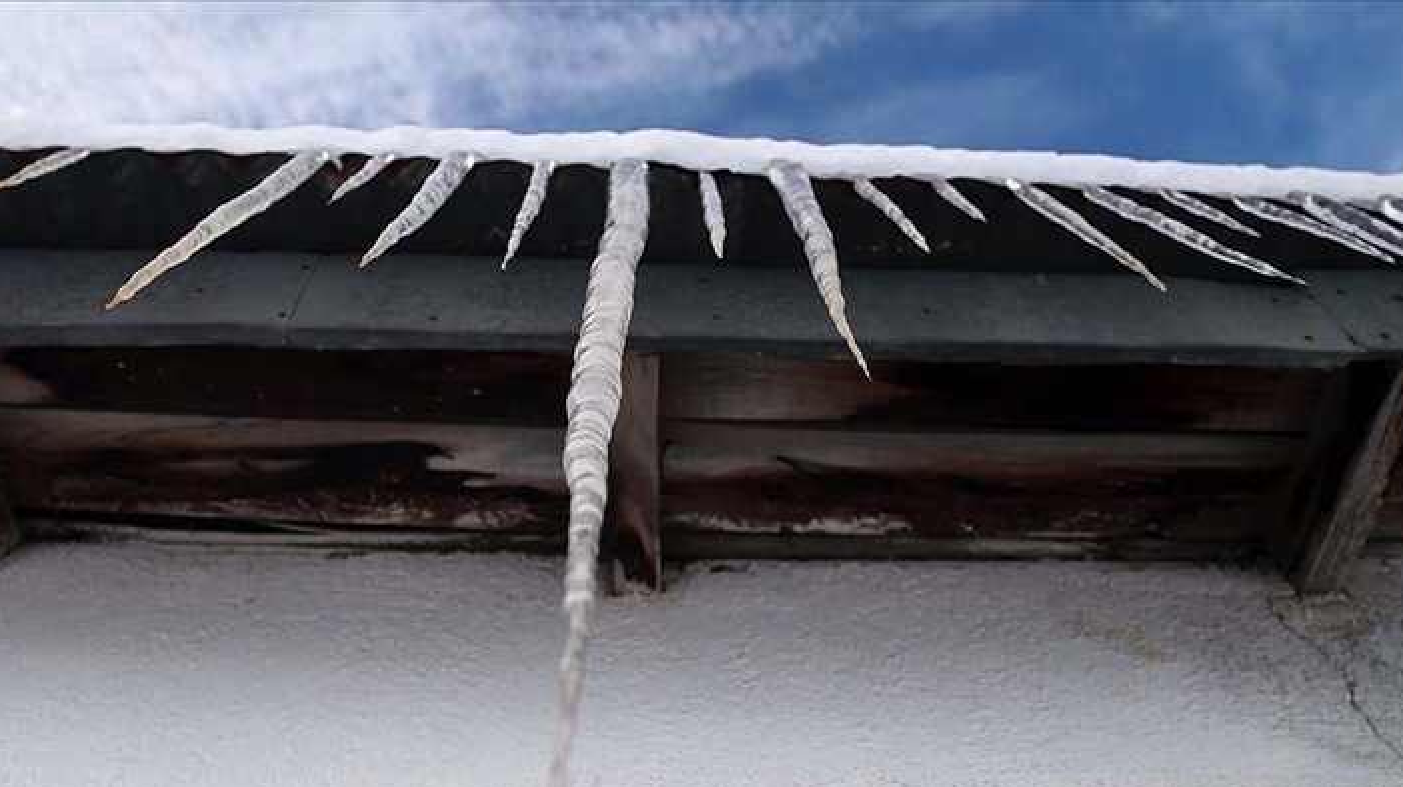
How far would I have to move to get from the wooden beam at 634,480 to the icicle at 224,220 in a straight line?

My estimate is 2 feet.

